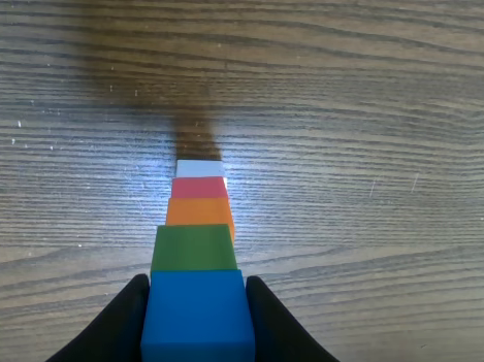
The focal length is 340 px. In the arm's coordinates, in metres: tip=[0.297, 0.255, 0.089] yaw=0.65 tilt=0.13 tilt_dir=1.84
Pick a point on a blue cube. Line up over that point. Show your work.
Blue cube: pixel (198, 322)
Spot straight below the gripper: (200, 292)
Error right in the picture: about -0.001 m
Error up in the picture: about 0.008 m (measured in the arm's xy plane; from this camera angle, the point appears below the landing spot)
Picture right, in the arm's axes = (cos(yaw), sin(yaw)) = (cos(0.65), sin(0.65)) = (0.796, 0.605)
Picture up, in the arm's axes = (-sin(yaw), cos(yaw)) = (-0.605, 0.796)
Move = error right * picture right + error up * picture up = -0.001 * (0.796, 0.605) + 0.008 * (-0.605, 0.796) = (-0.006, 0.006) m
New position = tip + move = (0.297, 0.255) + (-0.006, 0.006) = (0.291, 0.261) m
Length of the move = sqrt((-0.006)^2 + 0.006^2) = 0.008 m
Lined up to begin with (within 0.02 m)? 0.008 < 0.02, so yes
